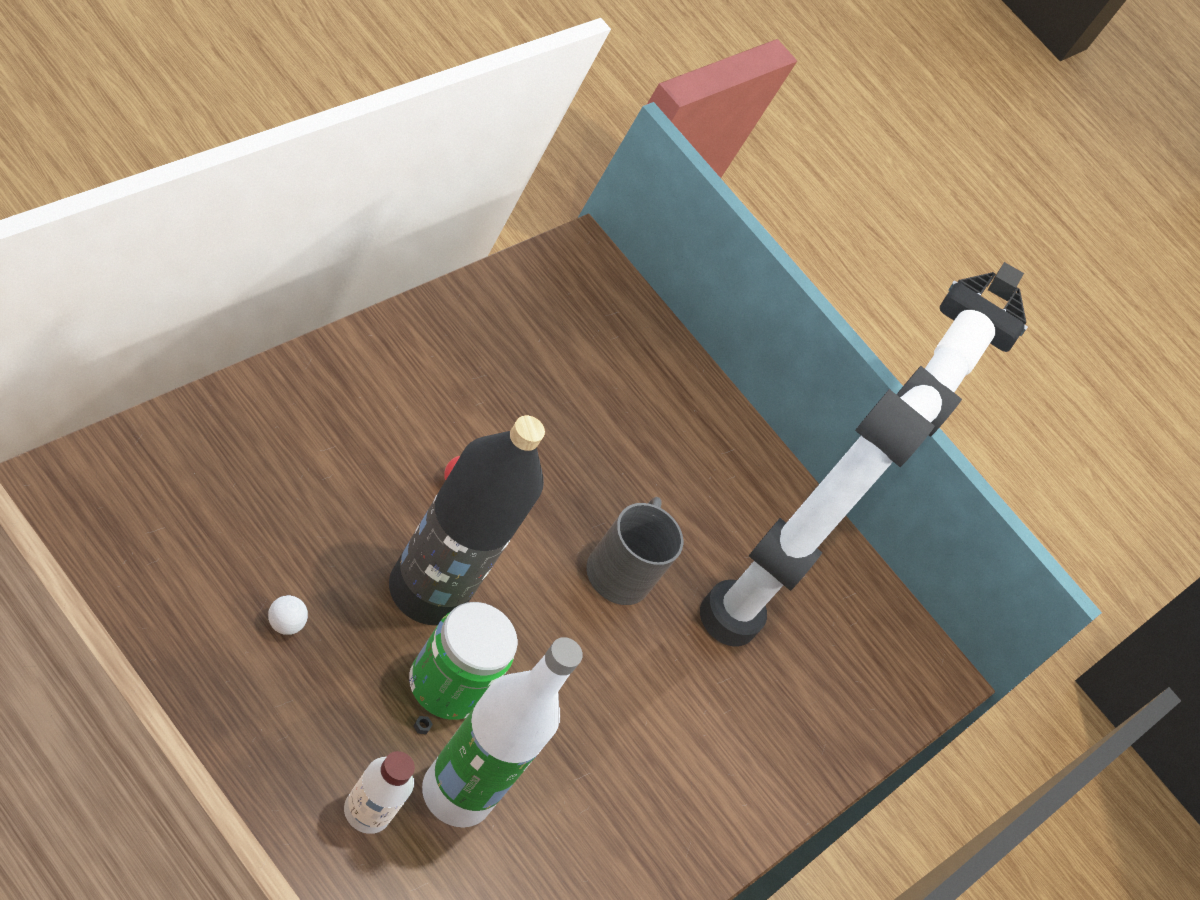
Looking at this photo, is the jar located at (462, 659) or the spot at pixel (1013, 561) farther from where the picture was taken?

the spot at pixel (1013, 561)

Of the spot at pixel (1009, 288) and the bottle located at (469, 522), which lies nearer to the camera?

the bottle located at (469, 522)

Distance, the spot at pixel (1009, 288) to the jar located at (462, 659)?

82 cm

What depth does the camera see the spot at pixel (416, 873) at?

194 cm

